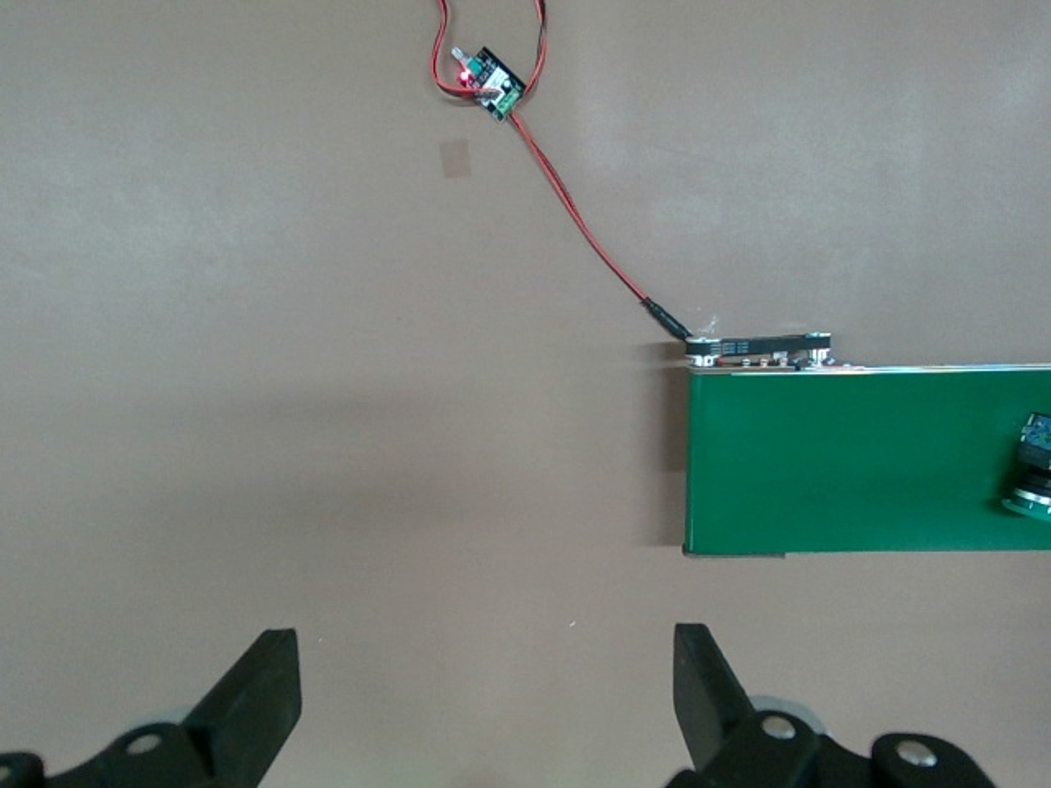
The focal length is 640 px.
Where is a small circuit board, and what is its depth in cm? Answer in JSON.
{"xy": [483, 69], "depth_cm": 51.2}
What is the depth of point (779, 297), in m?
0.546
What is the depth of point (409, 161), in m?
0.536
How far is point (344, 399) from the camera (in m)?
0.577
